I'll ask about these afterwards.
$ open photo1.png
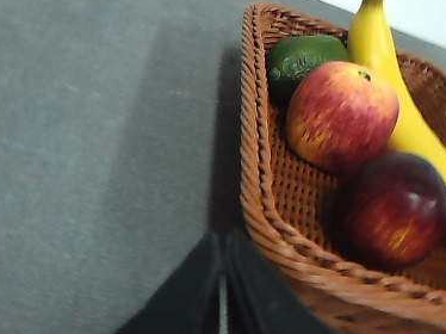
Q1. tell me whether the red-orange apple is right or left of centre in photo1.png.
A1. right

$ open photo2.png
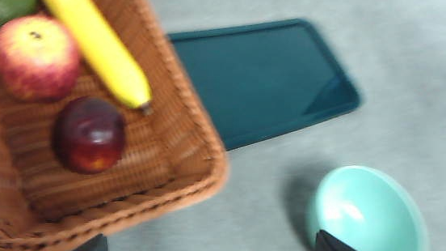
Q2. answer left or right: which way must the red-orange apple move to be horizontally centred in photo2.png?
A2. right

